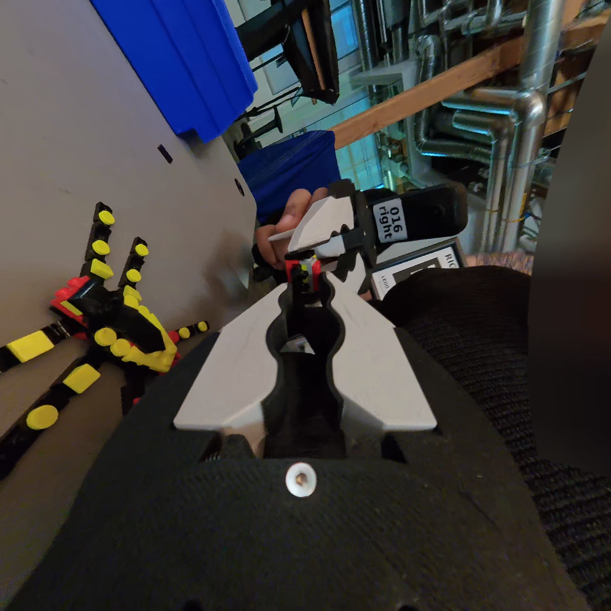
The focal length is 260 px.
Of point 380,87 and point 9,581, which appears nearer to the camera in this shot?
point 9,581

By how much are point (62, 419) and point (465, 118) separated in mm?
3479

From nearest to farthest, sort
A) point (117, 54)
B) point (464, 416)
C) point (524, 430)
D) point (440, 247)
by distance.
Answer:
point (464, 416)
point (524, 430)
point (117, 54)
point (440, 247)

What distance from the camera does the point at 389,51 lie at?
396.4cm

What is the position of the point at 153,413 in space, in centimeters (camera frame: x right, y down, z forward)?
(-3.9, 2.8, 6.6)

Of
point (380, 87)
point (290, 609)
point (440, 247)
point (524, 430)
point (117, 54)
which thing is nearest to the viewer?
point (290, 609)

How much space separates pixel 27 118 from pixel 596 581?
0.353 metres

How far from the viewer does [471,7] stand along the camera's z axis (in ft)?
8.395

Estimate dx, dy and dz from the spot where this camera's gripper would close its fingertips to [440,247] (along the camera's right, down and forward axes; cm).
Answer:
(43.6, -17.3, 67.2)

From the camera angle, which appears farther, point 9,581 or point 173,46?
point 173,46

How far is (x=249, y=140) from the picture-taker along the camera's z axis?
6.094 feet

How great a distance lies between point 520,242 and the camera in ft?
9.018

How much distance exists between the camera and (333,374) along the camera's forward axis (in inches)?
3.05

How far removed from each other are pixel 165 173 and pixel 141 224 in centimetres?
9.0

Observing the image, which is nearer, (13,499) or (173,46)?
(13,499)

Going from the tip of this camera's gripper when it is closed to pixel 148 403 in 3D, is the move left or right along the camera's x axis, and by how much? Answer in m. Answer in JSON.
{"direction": "left", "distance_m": 0.042}

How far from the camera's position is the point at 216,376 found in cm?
7.7

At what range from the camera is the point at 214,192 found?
0.356 meters

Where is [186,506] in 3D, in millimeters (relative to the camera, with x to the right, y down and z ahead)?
(-22, 36, 46)

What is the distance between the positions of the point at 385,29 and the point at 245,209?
5.257 m

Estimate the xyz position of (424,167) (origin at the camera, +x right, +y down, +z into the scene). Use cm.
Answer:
(172.9, -201.6, 373.8)

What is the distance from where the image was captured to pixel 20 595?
0.040 metres

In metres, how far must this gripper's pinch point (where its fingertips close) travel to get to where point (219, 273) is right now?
0.162

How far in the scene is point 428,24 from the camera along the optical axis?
3.007 meters

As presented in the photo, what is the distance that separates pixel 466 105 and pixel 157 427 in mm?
3419

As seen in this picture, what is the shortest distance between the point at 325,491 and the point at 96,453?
116 millimetres

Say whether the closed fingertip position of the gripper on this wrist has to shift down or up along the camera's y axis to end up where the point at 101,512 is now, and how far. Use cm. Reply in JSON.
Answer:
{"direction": "down", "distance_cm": 5.4}
